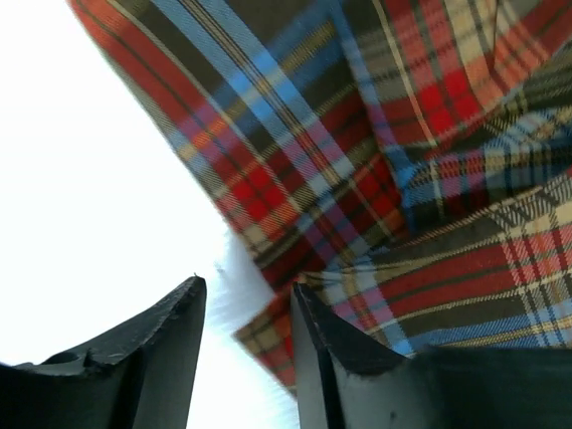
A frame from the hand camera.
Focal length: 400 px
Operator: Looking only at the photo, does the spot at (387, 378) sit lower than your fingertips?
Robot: Yep
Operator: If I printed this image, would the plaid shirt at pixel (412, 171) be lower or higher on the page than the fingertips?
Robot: Higher
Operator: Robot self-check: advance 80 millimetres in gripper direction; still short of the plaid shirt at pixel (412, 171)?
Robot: Nope
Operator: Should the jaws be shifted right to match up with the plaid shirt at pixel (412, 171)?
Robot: Yep
